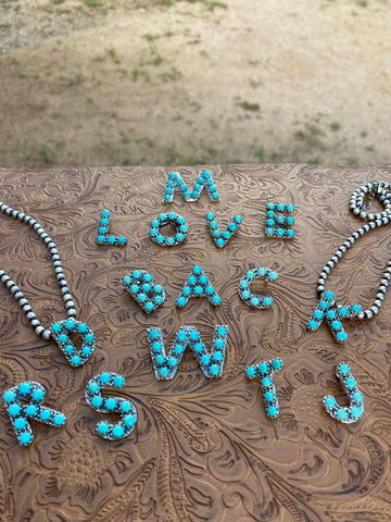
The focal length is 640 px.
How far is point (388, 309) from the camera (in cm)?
29.3
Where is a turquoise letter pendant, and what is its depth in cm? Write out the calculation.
Location: (179, 348)
Edge pixels: (151, 353), (225, 348)
Size in the image = sqrt((225 - 151)^2 + (353 - 348)^2) = 74 px
Actual size: about 3.1 cm
Distance from the camera = focal length * actual size / size in the image = 640 * 3.1 / 74 = 26.8 cm
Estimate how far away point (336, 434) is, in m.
0.254
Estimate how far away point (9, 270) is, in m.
0.303
